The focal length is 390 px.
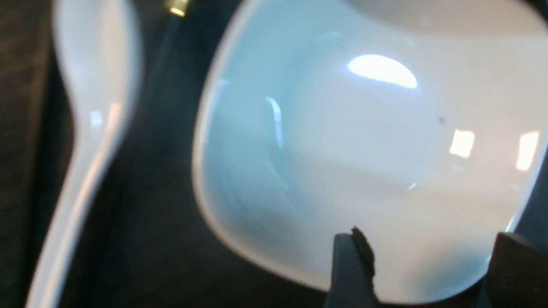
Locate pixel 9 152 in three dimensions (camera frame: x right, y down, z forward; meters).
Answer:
(-0.135, -0.004, 0.193)

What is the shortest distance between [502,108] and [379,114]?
0.173 feet

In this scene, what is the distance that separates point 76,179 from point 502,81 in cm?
20.0

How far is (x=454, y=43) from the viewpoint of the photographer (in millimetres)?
173

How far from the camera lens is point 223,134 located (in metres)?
0.17

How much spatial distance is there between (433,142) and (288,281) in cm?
10.0

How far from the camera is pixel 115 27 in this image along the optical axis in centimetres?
17.7

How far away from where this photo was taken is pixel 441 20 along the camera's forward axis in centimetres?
17.1

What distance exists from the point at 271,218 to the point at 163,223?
0.06m

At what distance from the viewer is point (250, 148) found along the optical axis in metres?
0.18

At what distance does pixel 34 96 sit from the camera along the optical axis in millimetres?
191

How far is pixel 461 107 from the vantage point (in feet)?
0.59

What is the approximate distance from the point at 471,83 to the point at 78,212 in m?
0.19

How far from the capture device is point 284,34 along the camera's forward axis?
0.17 metres

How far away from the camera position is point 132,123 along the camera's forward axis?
192 mm

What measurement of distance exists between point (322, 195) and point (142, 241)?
0.09 m

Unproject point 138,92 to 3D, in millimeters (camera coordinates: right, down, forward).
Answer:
(-70, -34, 190)

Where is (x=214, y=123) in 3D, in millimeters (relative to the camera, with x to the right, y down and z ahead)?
(-30, -16, 171)
